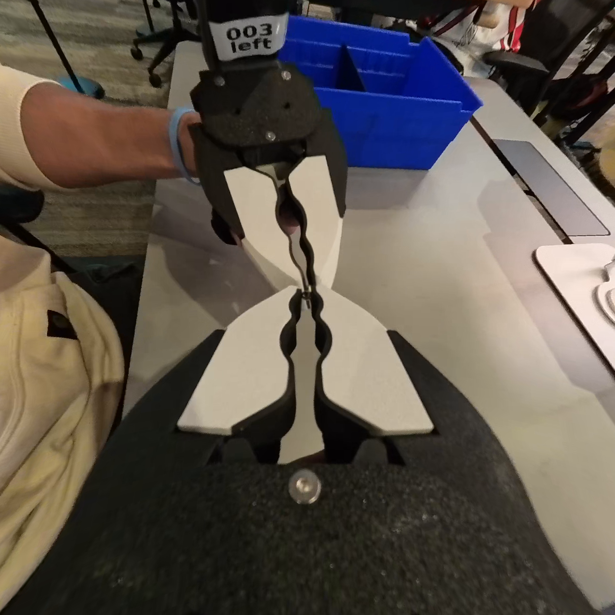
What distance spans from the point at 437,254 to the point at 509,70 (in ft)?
4.072

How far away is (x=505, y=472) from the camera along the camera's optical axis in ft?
0.181

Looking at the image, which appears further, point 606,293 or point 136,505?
point 606,293

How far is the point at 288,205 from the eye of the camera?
0.555ft

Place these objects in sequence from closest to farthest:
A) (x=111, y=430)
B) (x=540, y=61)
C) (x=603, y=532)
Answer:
1. (x=603, y=532)
2. (x=111, y=430)
3. (x=540, y=61)

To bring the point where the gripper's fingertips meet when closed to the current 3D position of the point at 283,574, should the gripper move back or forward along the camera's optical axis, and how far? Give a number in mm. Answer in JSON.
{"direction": "back", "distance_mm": 104}

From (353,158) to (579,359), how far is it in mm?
387

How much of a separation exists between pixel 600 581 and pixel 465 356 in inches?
7.40

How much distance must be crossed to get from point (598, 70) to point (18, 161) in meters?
4.387

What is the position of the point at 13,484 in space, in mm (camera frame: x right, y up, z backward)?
(-291, -175, -256)

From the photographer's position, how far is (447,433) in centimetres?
6.2

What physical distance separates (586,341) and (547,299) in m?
0.062

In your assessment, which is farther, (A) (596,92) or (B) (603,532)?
(A) (596,92)

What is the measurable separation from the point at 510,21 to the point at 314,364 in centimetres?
139.8

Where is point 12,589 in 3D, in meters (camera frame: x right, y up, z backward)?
(-0.265, -0.253, -0.232)

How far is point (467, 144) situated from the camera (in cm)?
49.3

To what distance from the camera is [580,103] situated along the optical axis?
1921 millimetres

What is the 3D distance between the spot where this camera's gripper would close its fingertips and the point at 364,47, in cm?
51.8

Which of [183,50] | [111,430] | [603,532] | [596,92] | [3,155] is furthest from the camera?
[596,92]

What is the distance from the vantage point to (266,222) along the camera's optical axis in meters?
0.150

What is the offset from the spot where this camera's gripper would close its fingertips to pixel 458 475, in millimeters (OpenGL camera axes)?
(32, -45, 89)

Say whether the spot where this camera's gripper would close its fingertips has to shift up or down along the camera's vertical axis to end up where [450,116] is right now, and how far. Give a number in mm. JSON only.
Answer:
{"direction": "up", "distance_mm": 247}

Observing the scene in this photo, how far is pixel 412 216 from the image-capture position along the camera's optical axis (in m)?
0.374

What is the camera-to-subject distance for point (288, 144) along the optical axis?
0.517 feet

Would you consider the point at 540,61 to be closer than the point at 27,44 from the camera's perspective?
Yes

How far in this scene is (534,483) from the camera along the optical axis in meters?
0.229

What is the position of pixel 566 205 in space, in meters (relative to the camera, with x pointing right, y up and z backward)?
(0.450, 0.177, -0.447)
